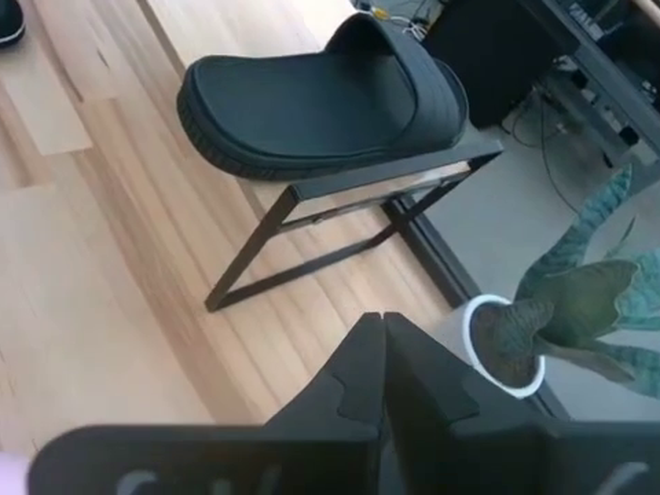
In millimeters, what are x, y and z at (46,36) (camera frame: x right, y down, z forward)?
(-269, -200, 432)

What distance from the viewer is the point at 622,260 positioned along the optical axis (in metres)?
0.241

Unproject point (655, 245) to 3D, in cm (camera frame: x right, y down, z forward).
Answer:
(189.0, -1.2, 250.6)

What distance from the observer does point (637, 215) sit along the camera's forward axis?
259.6 centimetres

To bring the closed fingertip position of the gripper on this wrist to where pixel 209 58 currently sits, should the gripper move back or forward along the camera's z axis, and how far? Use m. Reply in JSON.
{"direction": "forward", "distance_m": 0.141}

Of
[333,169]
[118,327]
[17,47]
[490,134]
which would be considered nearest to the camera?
[333,169]

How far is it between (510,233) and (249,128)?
1969mm

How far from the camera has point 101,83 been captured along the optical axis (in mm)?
432

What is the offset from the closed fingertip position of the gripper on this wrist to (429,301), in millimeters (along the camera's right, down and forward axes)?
(93, 39, 368)

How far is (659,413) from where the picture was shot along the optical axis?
1860 millimetres

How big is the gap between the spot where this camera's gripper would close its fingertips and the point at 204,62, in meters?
0.201

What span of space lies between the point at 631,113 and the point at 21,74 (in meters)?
2.470

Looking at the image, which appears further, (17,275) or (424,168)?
(17,275)

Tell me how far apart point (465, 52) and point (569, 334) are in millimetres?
2216

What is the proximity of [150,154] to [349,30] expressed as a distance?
219mm

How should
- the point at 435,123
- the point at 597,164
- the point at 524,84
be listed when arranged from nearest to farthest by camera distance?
the point at 435,123, the point at 524,84, the point at 597,164

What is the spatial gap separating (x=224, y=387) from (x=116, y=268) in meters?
0.124

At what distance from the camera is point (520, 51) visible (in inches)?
80.55

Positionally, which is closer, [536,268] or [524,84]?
[536,268]

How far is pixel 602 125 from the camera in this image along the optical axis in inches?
93.05

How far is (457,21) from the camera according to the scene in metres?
2.159

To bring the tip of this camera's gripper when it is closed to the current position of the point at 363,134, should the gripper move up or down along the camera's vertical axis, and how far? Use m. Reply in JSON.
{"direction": "up", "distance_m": 0.090}

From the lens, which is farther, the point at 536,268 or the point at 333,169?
the point at 536,268

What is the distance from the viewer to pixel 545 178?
238.3 centimetres

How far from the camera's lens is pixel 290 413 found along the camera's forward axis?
0.199 ft

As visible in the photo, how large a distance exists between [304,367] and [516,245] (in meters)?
1.819

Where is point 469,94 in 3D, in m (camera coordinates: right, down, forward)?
(0.725, -0.794, 2.288)
